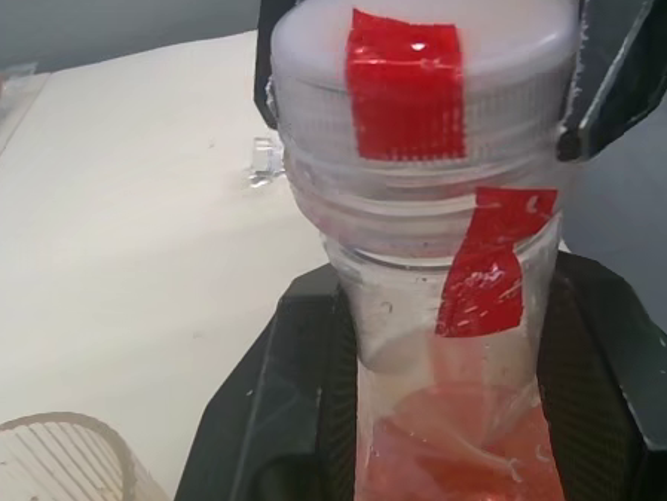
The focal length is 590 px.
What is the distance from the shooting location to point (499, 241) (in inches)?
2.52

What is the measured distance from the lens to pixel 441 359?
80mm

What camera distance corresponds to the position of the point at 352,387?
0.264 feet

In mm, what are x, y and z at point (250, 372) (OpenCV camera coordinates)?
(-9, 14, 70)

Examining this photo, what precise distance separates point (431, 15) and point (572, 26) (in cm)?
1.6

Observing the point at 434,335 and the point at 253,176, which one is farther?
the point at 253,176

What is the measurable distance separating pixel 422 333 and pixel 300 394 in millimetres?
19

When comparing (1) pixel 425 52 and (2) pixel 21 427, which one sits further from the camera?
(2) pixel 21 427

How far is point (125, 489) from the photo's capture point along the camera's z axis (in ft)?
0.490

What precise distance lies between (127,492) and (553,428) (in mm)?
110

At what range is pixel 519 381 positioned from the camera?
3.35 inches

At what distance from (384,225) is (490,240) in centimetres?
1.2

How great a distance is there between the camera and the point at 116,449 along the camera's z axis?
0.159 meters

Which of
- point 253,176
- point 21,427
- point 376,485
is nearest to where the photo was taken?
point 376,485

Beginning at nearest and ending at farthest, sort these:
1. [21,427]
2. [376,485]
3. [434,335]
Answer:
[434,335], [376,485], [21,427]

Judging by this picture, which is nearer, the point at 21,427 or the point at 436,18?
the point at 436,18

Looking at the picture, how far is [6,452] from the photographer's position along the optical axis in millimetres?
174

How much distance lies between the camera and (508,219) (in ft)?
0.203

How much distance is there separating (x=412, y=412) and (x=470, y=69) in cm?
5.7

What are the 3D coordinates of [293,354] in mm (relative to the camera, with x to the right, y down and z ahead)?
(-4, 12, 69)

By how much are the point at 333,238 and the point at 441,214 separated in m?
0.015

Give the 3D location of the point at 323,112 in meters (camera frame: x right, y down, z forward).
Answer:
(-0.001, -0.014, 0.060)

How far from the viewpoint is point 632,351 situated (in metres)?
0.062
